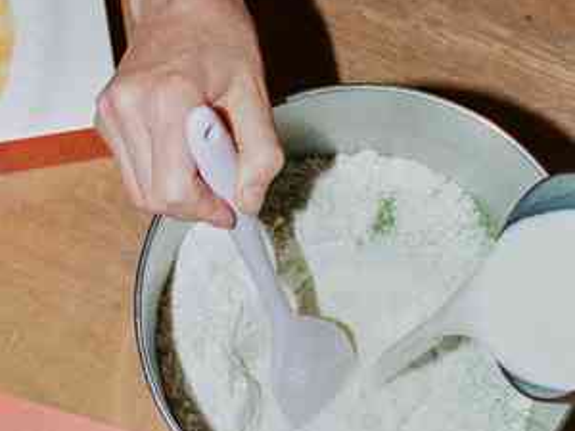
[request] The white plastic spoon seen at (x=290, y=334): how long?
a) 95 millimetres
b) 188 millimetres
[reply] b
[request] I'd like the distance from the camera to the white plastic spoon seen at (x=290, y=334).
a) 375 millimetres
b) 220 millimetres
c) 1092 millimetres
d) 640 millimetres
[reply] c
